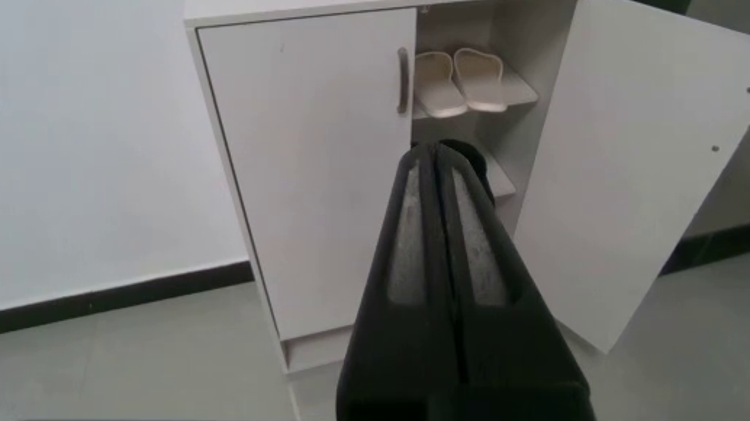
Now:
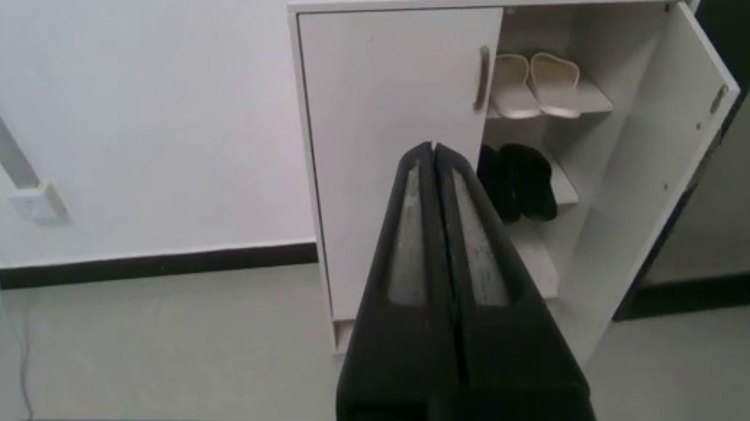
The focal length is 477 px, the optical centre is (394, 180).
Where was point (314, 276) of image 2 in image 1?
[255, 296]
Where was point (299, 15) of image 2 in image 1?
[198, 29]
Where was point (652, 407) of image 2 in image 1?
[602, 382]
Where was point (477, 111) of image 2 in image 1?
[402, 113]
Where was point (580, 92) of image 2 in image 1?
[506, 84]
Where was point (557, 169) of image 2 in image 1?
[492, 161]
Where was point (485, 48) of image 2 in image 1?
[403, 50]
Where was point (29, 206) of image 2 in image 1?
out of view
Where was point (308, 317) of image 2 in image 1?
[255, 338]
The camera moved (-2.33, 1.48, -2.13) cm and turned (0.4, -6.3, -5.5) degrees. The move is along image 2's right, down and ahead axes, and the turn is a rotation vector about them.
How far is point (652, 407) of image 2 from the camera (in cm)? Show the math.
Match in image 1: (602, 382)
Lens distortion: small
Corrected for the turn = (602, 382) rotated by (-0.4, 6.3, 5.5) degrees = (646, 420)
Shift in y = 420 − 407 = 13 px
Pixels from centre = 420 − 180 = 240 px
Depth = (focal length × move down − pixels from centre × move ahead) / shift = (477 × 1.48 − 240 × (-2.13)) / 13 = (705.96 − (-511.2)) / 13 = 1217.16 / 13 = 93.6 cm
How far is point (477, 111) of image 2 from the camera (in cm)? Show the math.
Match in image 1: (402, 113)
Lens distortion: small
Corrected for the turn = (402, 113) rotated by (-0.4, 6.3, 5.5) degrees = (461, 119)
Shift in x = 461 − 477 = -16 px
Pixels from centre = 461 − 394 = 67 px
Depth = (focal length × move right − pixels from centre × move ahead) / shift = (477 × (-2.33) − 67 × (-2.13)) / (-16) = (-1111.41 − (-142.71)) / (-16) = -968.7 / (-16) = 60.5 cm
